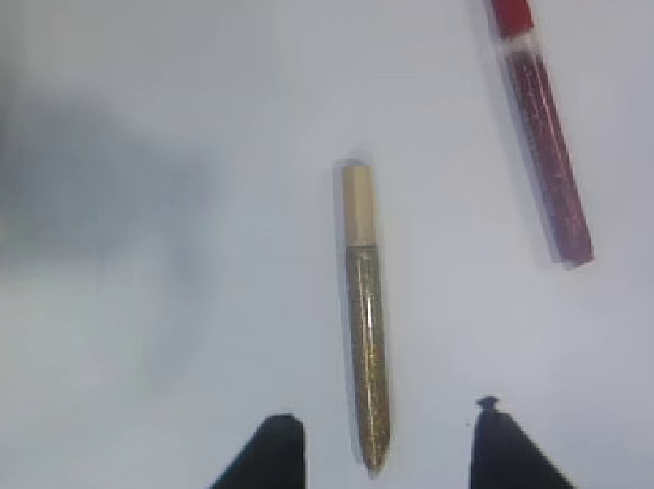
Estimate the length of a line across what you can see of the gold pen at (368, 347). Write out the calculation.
True size: about 12.7 cm
Endpoints: (355, 164), (377, 472)
Apparent size = sqrt((377 - 355)^2 + (472 - 164)^2) = 309 px
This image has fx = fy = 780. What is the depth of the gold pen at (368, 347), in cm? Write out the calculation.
Depth = focal length * true size / apparent size = 780 * 12.7 / 309 = 32.1 cm
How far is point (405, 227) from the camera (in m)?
0.323
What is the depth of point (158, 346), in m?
0.321
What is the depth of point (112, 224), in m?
0.313
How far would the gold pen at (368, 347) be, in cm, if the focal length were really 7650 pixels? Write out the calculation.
Depth = focal length * true size / apparent size = 7650 * 12.7 / 309 = 314.4 cm
